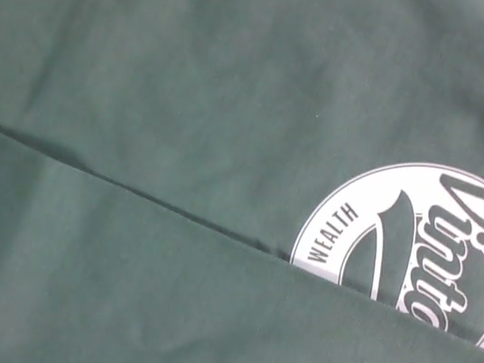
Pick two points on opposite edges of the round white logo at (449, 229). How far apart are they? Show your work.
Physical span ≈ 4.9 cm
Edges: (411, 314), (474, 175)
Span in pixels = √((474 - 411)² + (314 - 175)²) = 153 px
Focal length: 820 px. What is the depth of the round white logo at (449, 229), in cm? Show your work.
Distance = focal length · physical span / span in pixels = 820 · 4.9 / 153 = 26.3 cm
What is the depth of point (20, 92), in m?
0.286
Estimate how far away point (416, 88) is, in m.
0.266
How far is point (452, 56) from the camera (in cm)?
26.5
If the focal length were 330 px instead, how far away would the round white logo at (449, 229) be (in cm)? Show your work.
Distance = focal length · physical span / span in pixels = 330 · 4.9 / 153 = 10.6 cm
